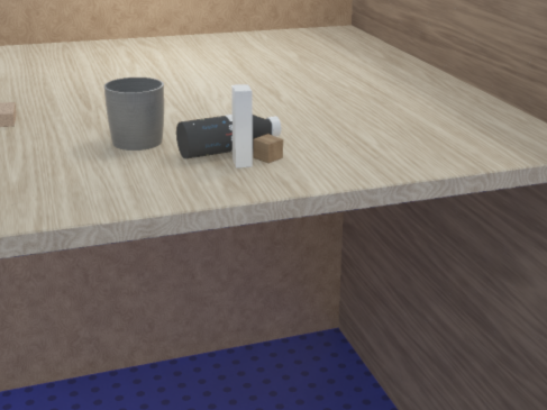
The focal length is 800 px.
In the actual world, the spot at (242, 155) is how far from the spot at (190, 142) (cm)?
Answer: 7.4 centimetres
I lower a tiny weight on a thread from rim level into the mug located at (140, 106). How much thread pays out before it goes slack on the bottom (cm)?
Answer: 8.1 centimetres
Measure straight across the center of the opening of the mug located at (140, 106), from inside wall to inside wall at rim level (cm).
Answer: 8.0 centimetres
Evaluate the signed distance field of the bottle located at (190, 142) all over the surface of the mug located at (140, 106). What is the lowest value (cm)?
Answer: 3.5 centimetres
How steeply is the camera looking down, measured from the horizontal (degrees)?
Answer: 25°
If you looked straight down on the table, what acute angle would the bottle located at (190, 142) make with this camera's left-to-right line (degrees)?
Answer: 26°
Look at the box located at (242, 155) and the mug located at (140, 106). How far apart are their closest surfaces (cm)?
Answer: 12.0 centimetres
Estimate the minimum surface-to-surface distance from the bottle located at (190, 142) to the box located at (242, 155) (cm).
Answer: 1.1 centimetres
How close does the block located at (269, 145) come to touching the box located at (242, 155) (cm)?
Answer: 0.7 centimetres
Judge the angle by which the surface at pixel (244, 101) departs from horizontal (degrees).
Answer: 90°
